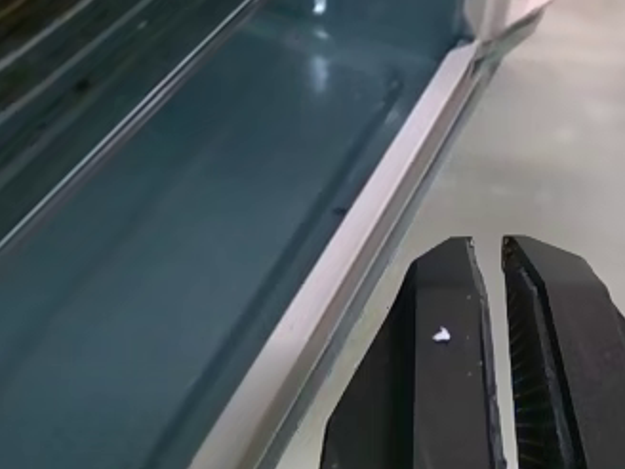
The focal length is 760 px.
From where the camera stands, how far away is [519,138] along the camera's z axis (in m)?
0.297

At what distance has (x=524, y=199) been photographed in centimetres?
27.8

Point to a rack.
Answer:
[96,113]

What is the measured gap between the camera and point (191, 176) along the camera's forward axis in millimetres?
268

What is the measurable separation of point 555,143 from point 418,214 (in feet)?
0.227

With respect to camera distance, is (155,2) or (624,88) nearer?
(155,2)

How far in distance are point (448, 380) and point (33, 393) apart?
6.95 inches

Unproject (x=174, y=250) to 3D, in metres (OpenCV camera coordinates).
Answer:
(-0.043, 0.005, 0.248)

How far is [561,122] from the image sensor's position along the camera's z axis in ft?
0.990

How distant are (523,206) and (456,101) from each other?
0.155 feet

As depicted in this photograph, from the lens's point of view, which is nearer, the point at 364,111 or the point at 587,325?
the point at 587,325

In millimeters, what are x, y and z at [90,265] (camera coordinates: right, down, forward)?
(-68, 9, 245)

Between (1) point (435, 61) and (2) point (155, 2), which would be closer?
(2) point (155, 2)

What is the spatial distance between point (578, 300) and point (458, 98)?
0.203 m

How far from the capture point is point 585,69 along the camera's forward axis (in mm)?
320

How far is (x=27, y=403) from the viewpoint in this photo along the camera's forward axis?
218 mm

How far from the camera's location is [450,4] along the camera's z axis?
0.273 m

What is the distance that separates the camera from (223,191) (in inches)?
10.38
